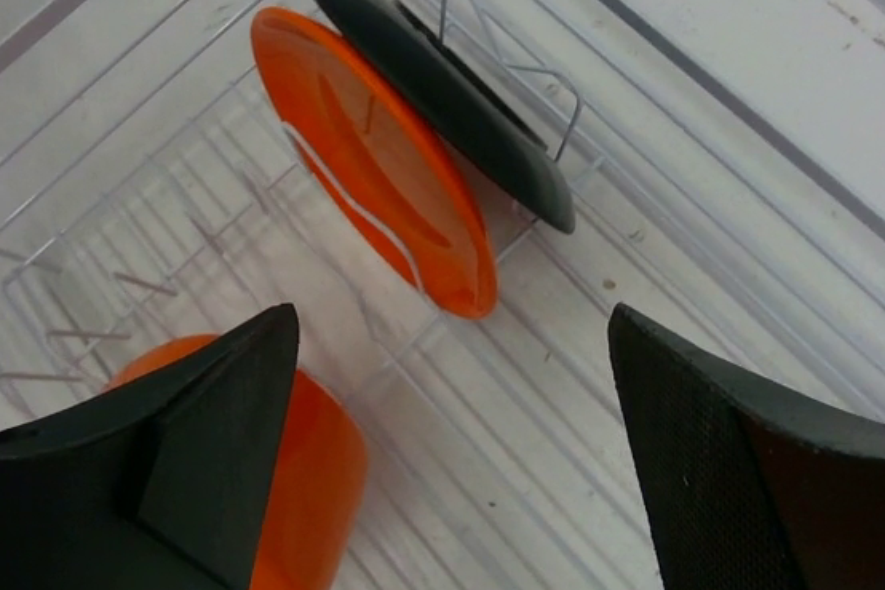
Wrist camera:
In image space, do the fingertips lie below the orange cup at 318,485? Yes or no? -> no
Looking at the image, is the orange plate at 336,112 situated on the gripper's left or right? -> left
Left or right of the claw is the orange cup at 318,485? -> left
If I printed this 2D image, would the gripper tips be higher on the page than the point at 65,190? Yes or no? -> no
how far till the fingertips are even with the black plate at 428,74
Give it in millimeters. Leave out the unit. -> 84
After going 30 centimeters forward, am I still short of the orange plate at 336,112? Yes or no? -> no
